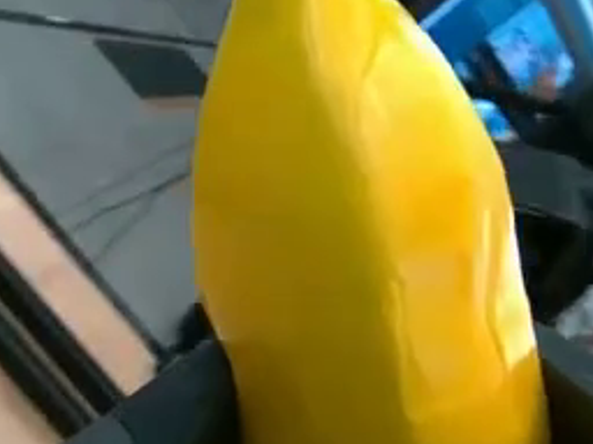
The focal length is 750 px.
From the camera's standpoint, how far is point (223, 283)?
0.084 m

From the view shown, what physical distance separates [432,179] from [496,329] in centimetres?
1.7

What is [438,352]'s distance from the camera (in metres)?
0.074

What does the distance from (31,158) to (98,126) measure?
2.152 ft

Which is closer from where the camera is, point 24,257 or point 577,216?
point 577,216

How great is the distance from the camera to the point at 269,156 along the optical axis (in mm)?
79

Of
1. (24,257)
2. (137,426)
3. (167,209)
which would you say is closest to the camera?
(137,426)

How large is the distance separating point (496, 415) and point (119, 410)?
3.8 centimetres

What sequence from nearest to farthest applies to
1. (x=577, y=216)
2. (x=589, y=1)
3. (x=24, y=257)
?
(x=577, y=216) < (x=24, y=257) < (x=589, y=1)

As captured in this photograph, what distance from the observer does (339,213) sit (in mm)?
75

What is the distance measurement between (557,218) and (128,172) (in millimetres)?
3052

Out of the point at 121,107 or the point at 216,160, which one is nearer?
the point at 216,160

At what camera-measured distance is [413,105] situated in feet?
0.259

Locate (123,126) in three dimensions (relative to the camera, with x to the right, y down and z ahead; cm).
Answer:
(-78.8, -44.0, 346.0)

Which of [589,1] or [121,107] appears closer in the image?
[589,1]

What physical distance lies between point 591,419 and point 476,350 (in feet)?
0.048

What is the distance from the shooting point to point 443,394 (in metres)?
0.073

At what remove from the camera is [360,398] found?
74mm

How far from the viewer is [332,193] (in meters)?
0.076

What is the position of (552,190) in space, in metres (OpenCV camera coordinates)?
(0.085, -0.010, 0.248)

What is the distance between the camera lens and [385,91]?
0.256 ft

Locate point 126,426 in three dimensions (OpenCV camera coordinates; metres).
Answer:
(-0.016, 0.019, 0.071)
